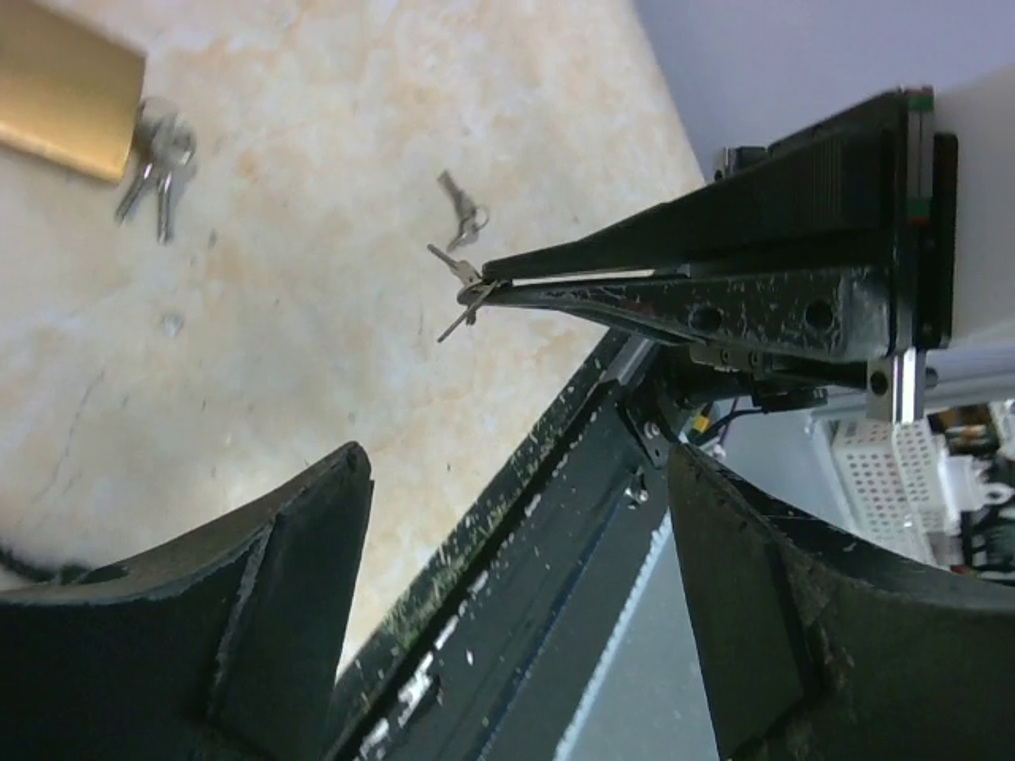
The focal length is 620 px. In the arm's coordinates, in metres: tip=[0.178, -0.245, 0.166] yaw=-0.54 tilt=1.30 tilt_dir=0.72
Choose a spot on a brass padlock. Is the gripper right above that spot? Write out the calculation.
Brass padlock: at (72, 83)
Spot straight below the gripper: (244, 504)
Error right in the image ≈ -0.089 m
Error up in the image ≈ 0.139 m
Image right, in the arm's axes = (cos(yaw), sin(yaw)) = (cos(-0.54), sin(-0.54)) = (0.858, -0.514)
Image up, in the arm's axes = (-sin(yaw), cos(yaw)) = (0.514, 0.858)
Move = error right × image right + error up × image up = -0.089 × (0.858, -0.514) + 0.139 × (0.514, 0.858) = (-0.005, 0.165) m
New position = tip + move = (0.178, -0.245) + (-0.005, 0.165) = (0.173, -0.080) m
Distance to move = √((-0.005)² + 0.165²) = 0.165 m
Lined up (within 0.02 m)? 0.165 ≥ 0.02, so no
